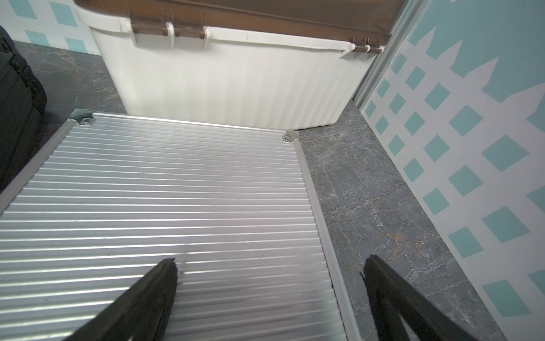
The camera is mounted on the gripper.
Prompt: left or right for the lid
Response: right

Prompt: Determine, in the wrist camera frame, whether the TCP must shift up or down to point straight at the lid.
Response: up

Prompt: After a 30 centimeters push forward along its pointing axis, is the end effector still shy of the lid? (yes/no)
Response: no

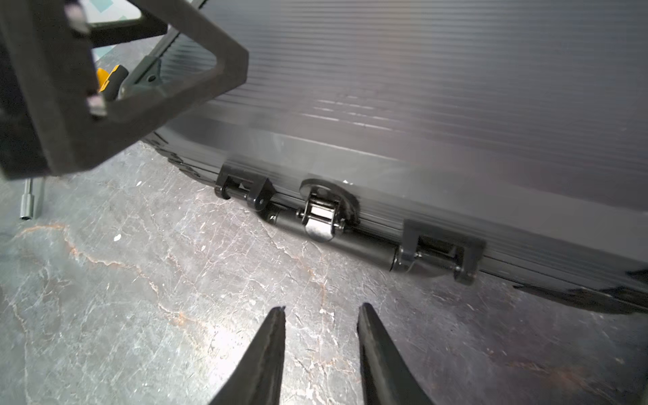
Prompt: Determine, in the wrist camera frame, whether the TCP must shift up or down to point straight at the metal latch located at column 329, row 211.
Response: up

Prompt: After a 10 centimeters push forward along its pointing axis, is the end effector still shy of the metal latch located at column 329, row 211? (yes/no)
Response: no

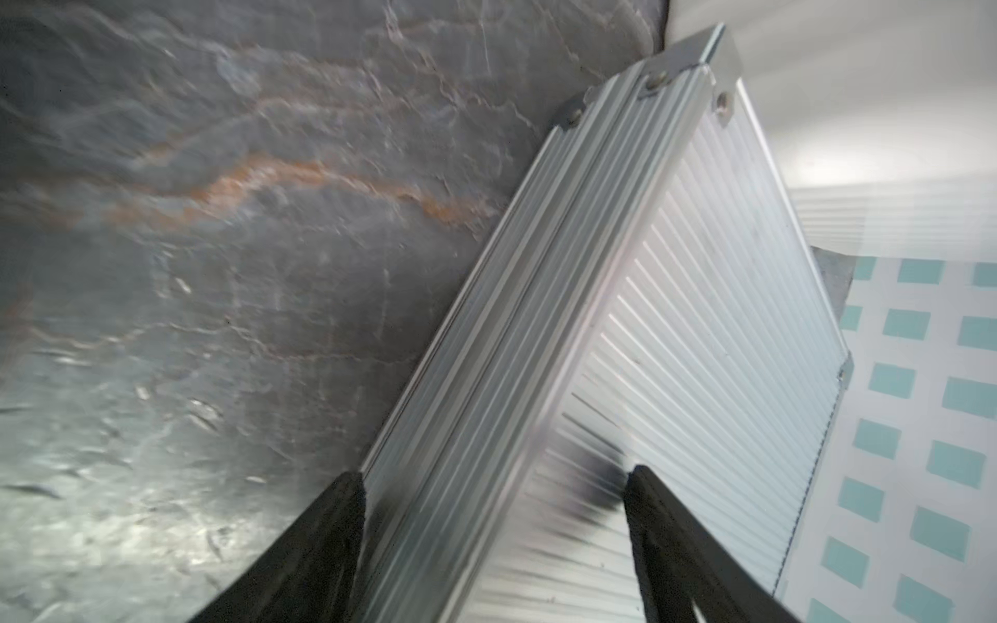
Prompt: Determine, in the wrist camera frame, whether the TCP must shift up or down to point straight at the silver ribbed case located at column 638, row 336.
Response: up

Prompt: After a 0.7 centimeters push forward along its pointing axis, is the end effector still shy of the silver ribbed case? (yes/no)
Response: yes

